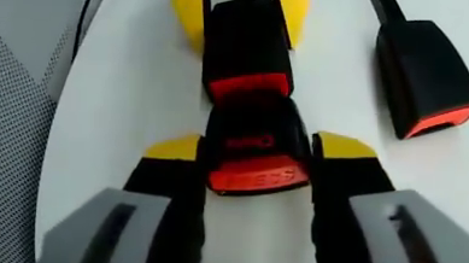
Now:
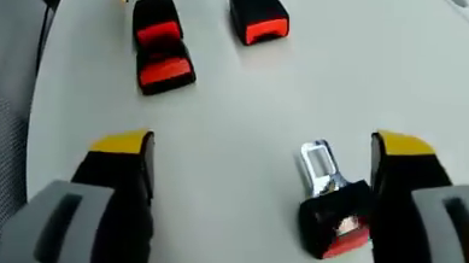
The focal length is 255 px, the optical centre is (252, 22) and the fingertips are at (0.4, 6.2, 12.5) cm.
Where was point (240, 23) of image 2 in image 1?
[401, 93]
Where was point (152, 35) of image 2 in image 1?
[236, 87]
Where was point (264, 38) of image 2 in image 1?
[434, 128]
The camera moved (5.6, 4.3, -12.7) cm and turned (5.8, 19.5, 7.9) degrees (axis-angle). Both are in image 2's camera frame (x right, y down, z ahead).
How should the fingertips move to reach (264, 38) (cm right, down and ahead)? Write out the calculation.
Match in image 1: (434, 128)
Lens distortion: too large to triangulate
Depth ≈ 25.6 cm
Right of the camera = (x - centre x) × depth / focal length = (264 - 252) × 25.6 / 255 = 1.2 cm
Down from the camera = (y - centre y) × depth / focal length = (38 - 22) × 25.6 / 255 = 1.6 cm
From the fingertips = (right, down, depth) - fingertips = (1.2, 1.6, 25.6) - (0.4, 6.2, 12.5) = (0.8, -4.6, 13.1) cm
If I closed now, would that point be between the fingertips? no
